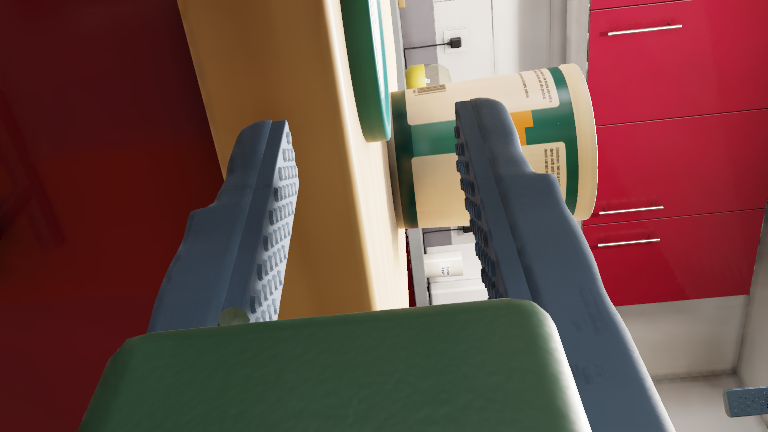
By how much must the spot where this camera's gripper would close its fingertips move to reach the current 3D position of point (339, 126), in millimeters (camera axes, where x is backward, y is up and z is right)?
(-47, 10, -11)

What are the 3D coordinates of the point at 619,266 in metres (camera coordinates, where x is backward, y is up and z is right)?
(-2.796, -0.192, 0.897)

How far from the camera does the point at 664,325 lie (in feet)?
11.095

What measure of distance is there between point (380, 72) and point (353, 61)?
0.175ft

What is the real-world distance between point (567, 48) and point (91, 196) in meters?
2.583

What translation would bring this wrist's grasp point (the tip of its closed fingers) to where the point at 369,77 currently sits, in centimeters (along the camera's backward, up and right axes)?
(-6.6, 2.8, -0.2)

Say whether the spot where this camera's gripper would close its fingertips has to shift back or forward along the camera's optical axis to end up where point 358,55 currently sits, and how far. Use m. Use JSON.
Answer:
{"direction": "forward", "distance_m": 0.061}

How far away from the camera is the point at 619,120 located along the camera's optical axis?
2474 mm

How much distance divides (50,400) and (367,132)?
18.4 centimetres

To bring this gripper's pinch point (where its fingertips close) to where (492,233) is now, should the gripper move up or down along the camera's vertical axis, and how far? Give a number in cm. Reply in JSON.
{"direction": "down", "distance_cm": 1.9}

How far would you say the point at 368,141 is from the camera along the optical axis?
0.272 metres

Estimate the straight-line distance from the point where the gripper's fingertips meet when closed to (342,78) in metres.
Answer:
0.049

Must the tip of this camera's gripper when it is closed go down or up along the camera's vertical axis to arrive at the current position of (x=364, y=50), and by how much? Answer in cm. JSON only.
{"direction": "up", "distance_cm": 3.5}

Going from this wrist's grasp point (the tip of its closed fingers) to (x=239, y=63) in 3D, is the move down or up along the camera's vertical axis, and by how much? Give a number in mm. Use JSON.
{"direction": "up", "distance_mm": 26}

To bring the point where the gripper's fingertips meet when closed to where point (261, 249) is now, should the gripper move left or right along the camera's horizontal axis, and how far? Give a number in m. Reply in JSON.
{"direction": "left", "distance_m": 0.018}

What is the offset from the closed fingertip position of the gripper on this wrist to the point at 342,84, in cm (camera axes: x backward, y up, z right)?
(-4.3, 2.1, -1.0)

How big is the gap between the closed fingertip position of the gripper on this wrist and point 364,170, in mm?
86

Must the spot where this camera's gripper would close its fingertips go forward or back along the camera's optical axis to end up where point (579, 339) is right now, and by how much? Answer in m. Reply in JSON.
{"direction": "back", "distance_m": 0.076}

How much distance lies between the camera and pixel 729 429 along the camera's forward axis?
10.713ft

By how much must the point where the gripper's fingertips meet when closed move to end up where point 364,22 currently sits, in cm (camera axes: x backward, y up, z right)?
(-5.6, 4.2, -0.4)
